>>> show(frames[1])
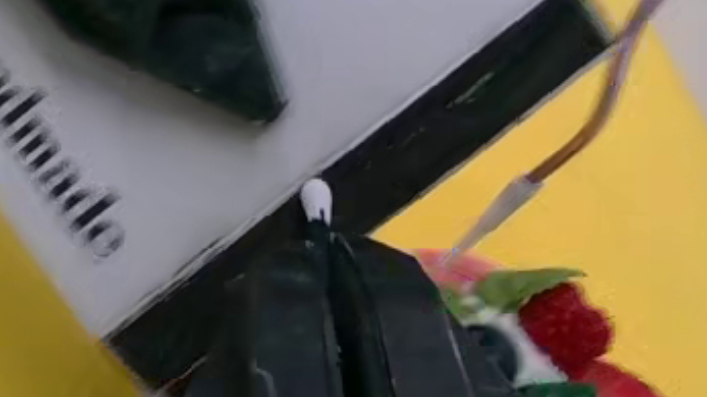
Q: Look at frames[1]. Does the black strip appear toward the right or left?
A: Right.
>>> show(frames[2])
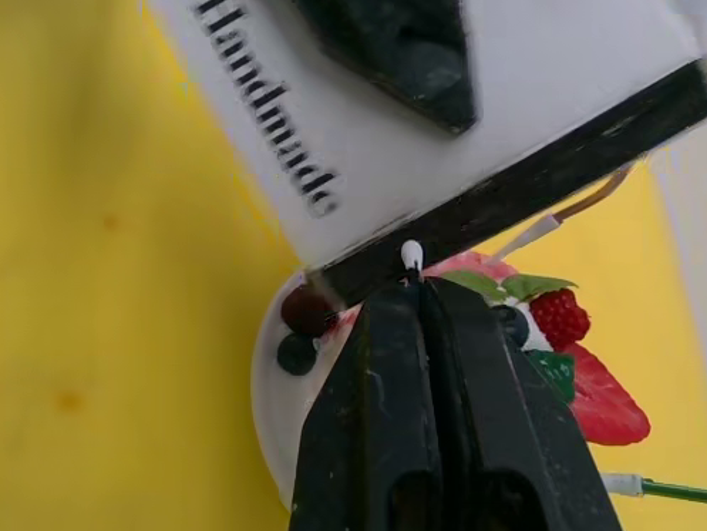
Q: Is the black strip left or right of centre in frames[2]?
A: Right.
